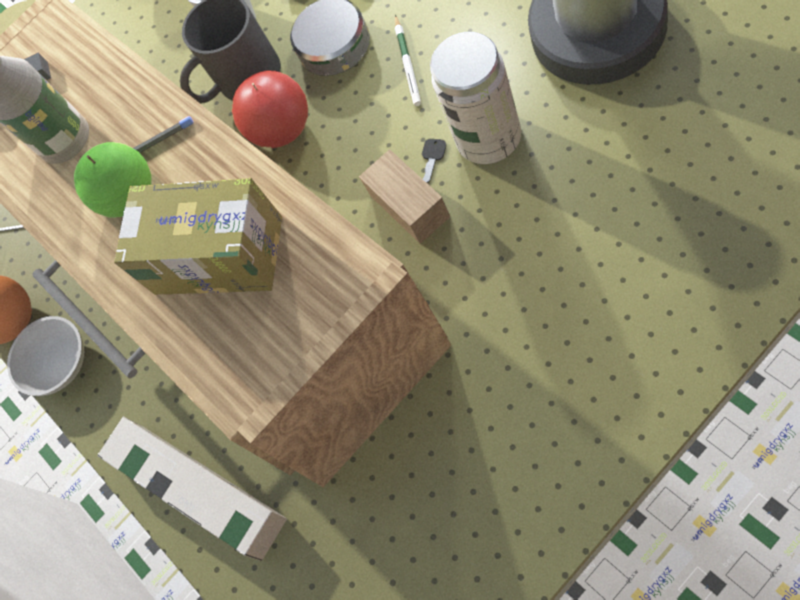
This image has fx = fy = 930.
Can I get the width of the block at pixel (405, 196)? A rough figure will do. about 2 inches
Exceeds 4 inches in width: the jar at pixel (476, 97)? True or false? false
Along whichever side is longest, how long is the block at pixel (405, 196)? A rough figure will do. about 4 inches
